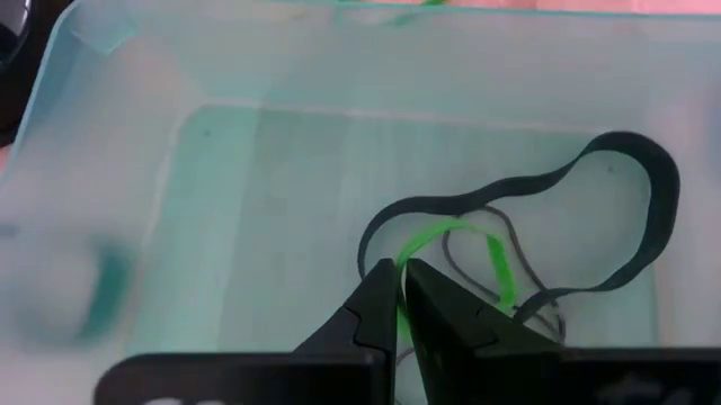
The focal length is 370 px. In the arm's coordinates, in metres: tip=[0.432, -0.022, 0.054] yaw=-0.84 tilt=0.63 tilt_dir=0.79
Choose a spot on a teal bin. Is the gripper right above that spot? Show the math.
Teal bin: pixel (237, 122)
Where the gripper would land: (392, 284)
Error right in the picture: about -0.079 m
Error up in the picture: about 0.083 m
Picture right, in the arm's axes = (cos(yaw), sin(yaw)) = (cos(-0.84), sin(-0.84)) = (0.667, -0.745)
Picture up, in the arm's axes = (-sin(yaw), cos(yaw)) = (0.745, 0.667)
Move = error right * picture right + error up * picture up = -0.079 * (0.667, -0.745) + 0.083 * (0.745, 0.667) = (0.009, 0.114) m
Goal = tip + move = (0.432, -0.022) + (0.009, 0.114) = (0.441, 0.092) m
Length of the move = sqrt(0.009^2 + 0.114^2) = 0.114 m
Lined up (within 0.02 m)? 0.114 >= 0.02, so no
